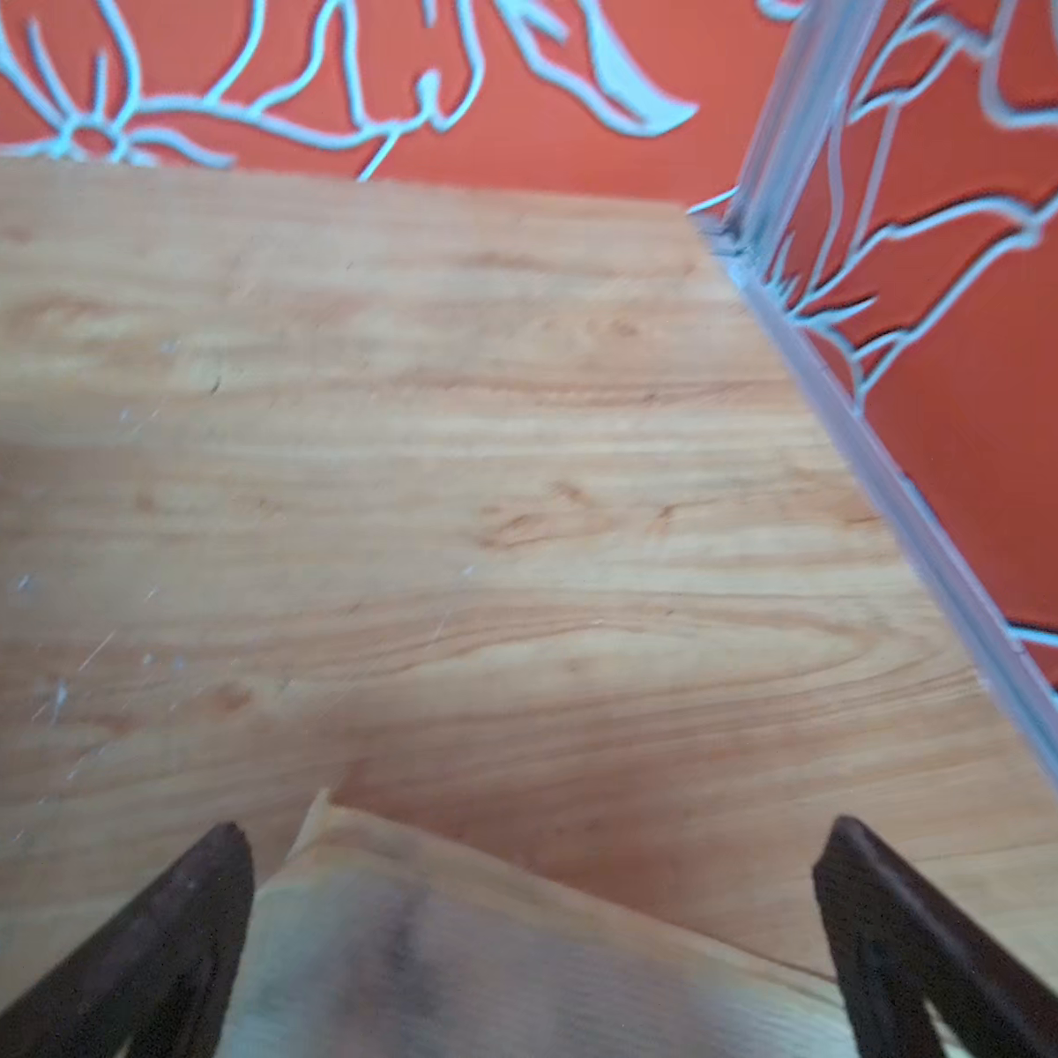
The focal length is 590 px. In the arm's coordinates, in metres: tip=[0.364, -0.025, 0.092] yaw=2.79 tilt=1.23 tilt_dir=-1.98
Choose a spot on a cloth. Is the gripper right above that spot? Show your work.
Cloth: pixel (443, 954)
Where the gripper would land: (501, 952)
Error right in the picture: about -0.014 m
Error up in the picture: about -0.001 m
Picture right, in the arm's axes = (cos(yaw), sin(yaw)) = (cos(2.79), sin(2.79)) = (-0.939, 0.344)
Picture up, in the arm's axes = (-sin(yaw), cos(yaw)) = (-0.344, -0.939)
Move = error right * picture right + error up * picture up = -0.014 * (-0.939, 0.344) + (-0.001) * (-0.344, -0.939) = (0.013, -0.004) m
New position = tip + move = (0.364, -0.025) + (0.013, -0.004) = (0.377, -0.029) m
Distance to move = sqrt(0.013^2 + (-0.004)^2) = 0.014 m
Lined up (within 0.02 m)? 0.014 < 0.02, so yes
